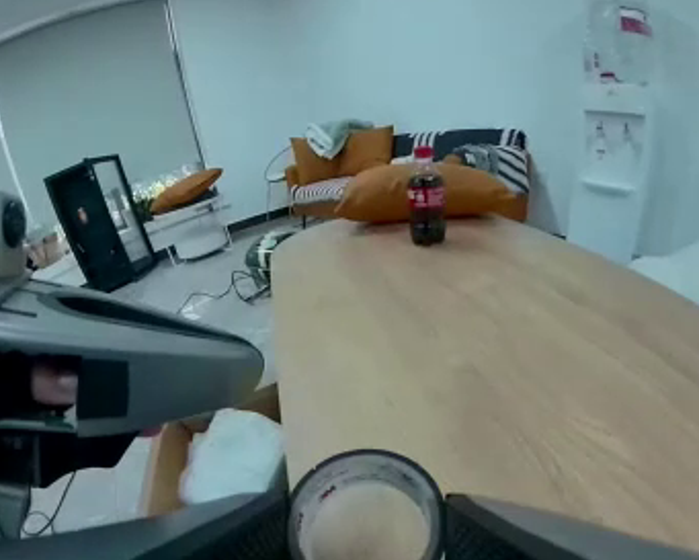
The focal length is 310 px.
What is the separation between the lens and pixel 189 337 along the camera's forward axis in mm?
111

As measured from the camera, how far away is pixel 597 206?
105.9cm

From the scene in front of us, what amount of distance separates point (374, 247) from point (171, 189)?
7.094ft

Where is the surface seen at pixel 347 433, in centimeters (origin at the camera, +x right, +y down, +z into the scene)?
(-0.2, 10.8, 20.1)

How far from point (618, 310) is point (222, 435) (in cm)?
43.7

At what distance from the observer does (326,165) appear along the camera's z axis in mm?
2432

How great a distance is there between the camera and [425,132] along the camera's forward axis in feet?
6.65

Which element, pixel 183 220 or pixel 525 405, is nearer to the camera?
pixel 525 405

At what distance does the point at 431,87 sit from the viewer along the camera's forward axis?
1852mm

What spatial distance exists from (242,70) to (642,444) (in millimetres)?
3554

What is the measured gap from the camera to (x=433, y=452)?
174 mm

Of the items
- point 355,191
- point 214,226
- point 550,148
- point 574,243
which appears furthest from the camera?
point 214,226

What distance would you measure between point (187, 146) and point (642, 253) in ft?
11.83

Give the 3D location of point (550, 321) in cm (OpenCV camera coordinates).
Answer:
(20.6, 3.5, 28.1)

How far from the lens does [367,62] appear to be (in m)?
2.17

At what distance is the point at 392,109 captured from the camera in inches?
85.93

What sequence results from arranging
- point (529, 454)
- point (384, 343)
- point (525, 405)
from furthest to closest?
point (384, 343) > point (525, 405) > point (529, 454)

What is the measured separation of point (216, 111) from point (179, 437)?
3207 mm

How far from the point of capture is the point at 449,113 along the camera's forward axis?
1.83 metres

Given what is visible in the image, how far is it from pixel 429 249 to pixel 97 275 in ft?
9.22

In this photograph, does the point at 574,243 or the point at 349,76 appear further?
the point at 349,76

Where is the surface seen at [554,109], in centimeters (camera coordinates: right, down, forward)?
(98.4, -88.9, 132.0)

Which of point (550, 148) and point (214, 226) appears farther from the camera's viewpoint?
point (214, 226)
